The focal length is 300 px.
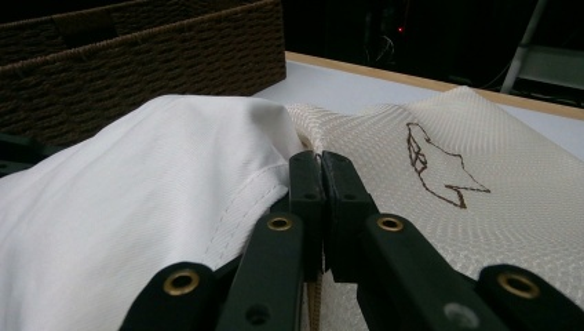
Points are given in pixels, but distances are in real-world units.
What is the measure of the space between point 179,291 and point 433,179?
0.754 ft

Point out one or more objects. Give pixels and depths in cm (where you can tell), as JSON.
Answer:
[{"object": "basket", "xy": [139, 57], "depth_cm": 31.3}, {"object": "white cloth", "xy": [126, 193]}, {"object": "cream bag", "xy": [429, 228]}]

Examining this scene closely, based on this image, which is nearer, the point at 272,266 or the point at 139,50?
the point at 272,266

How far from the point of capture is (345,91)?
0.429 m

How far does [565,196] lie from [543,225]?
4.3cm

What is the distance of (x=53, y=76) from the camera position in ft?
0.878

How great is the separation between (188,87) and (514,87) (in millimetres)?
1525

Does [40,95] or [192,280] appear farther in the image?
[40,95]

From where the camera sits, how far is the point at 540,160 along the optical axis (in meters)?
0.261

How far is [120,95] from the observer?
1.027 feet

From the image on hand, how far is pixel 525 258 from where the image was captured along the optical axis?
19.4 cm

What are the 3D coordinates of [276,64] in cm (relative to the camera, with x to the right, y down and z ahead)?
(-2.3, -15.4, 45.5)

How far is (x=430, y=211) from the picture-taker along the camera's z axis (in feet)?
0.722

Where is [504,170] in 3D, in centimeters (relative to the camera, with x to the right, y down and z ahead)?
(18.4, 0.4, 25.6)

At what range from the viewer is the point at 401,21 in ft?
5.260

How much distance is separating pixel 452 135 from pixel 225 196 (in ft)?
0.833

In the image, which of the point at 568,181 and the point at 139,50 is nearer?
the point at 568,181

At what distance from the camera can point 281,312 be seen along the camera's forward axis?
0.048m
